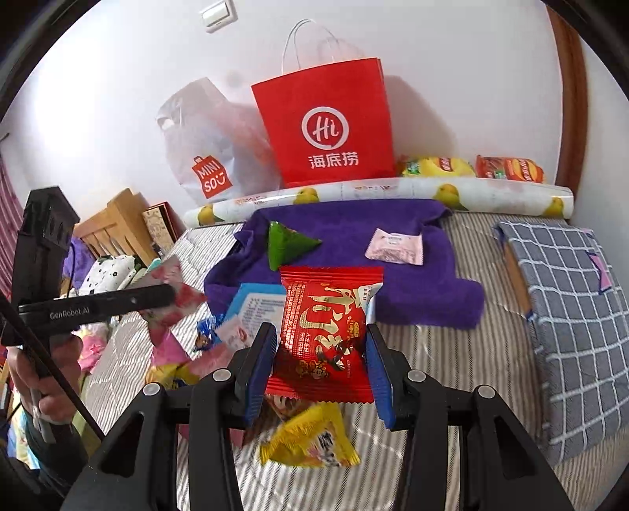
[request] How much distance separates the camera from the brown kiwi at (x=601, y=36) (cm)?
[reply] Brown kiwi not found.
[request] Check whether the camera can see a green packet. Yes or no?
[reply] Yes.
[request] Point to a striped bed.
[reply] (x=452, y=354)
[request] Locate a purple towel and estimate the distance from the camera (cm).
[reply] (x=354, y=232), 38.8 cm
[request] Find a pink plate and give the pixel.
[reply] Not in frame.
